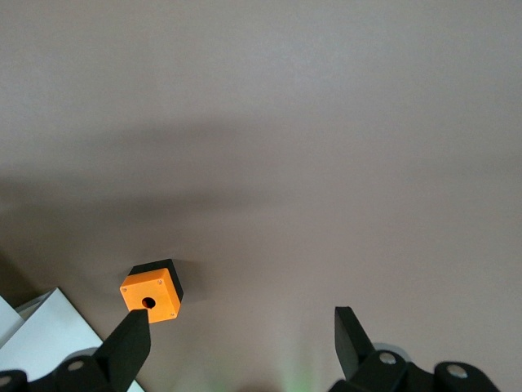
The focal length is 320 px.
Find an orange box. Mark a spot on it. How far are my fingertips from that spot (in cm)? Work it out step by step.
Where the fingertips would meet: pixel (242, 312), depth ≈ 16.4 cm
Orange box: pixel (151, 287), depth ≈ 49.9 cm
Ahead = object depth − fingertip depth = 49.9 − 16.4 = 33.5 cm
Right of the fingertips ≈ -16.6 cm
Down from the fingertips ≈ 8.4 cm
Straight-line distance = √(ahead² + right² + down²) = √(33.5² + (-16.6)² + 8.4²) = 38.3 cm
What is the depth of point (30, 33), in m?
0.43
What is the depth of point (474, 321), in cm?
62.3
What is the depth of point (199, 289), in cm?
57.3
